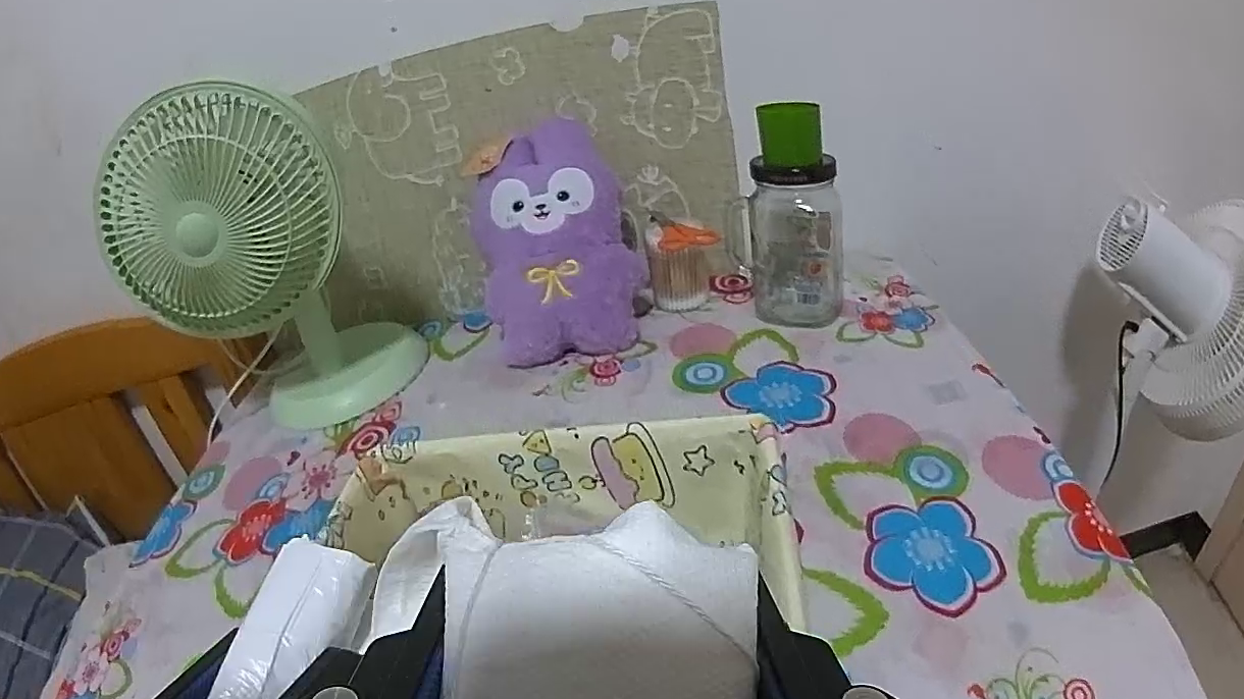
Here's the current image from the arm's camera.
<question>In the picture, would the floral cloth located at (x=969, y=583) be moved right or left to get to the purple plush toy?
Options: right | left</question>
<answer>left</answer>
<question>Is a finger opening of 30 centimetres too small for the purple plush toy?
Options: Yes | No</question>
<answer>No</answer>
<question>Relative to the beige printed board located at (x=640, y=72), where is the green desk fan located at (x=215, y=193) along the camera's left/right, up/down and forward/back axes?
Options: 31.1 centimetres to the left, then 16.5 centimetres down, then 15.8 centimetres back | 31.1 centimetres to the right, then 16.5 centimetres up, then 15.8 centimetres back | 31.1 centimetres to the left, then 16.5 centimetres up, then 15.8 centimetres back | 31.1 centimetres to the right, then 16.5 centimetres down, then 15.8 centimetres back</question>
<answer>31.1 centimetres to the left, then 16.5 centimetres down, then 15.8 centimetres back</answer>
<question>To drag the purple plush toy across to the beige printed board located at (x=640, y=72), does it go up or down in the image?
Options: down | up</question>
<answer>up</answer>
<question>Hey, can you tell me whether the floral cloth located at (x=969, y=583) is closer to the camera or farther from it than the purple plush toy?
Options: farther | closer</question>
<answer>closer</answer>
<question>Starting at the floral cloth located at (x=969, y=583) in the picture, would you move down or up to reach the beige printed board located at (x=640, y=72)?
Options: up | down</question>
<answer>up</answer>
